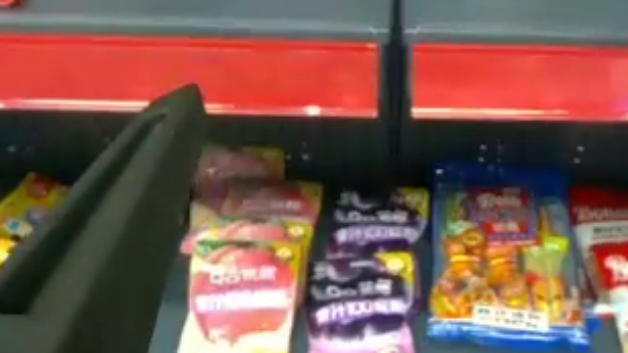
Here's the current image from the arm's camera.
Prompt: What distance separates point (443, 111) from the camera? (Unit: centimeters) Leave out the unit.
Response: 35.2

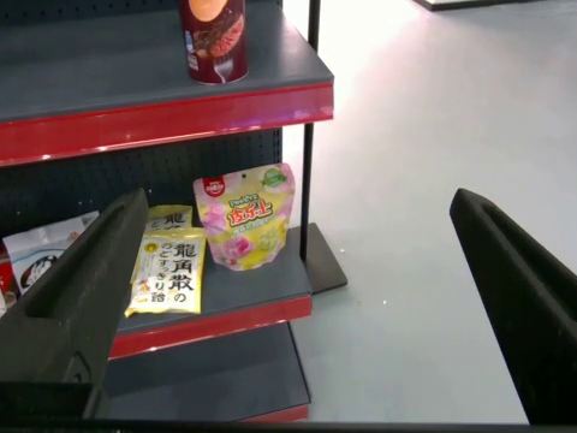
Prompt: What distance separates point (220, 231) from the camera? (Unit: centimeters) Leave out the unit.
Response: 71.6

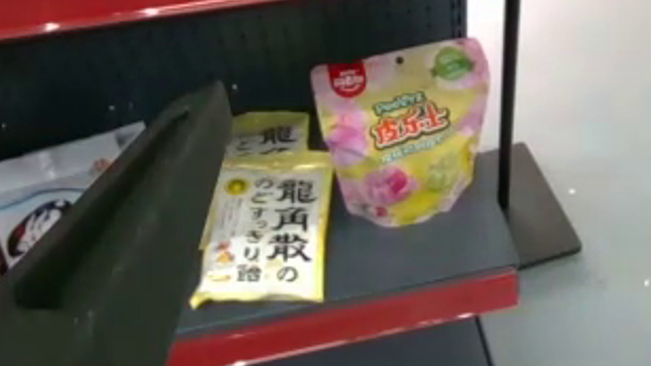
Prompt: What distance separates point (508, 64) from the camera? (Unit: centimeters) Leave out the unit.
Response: 114.9

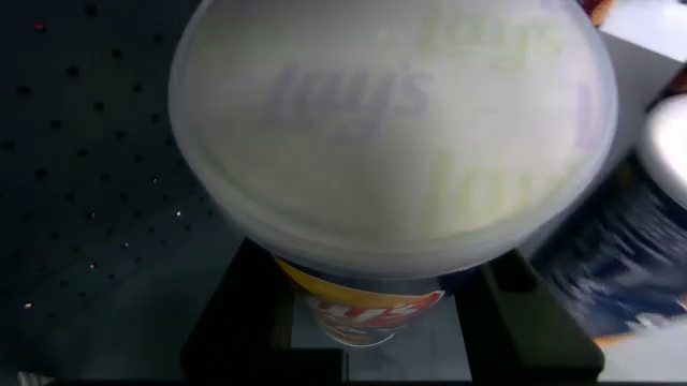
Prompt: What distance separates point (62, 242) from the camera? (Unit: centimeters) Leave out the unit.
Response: 26.8

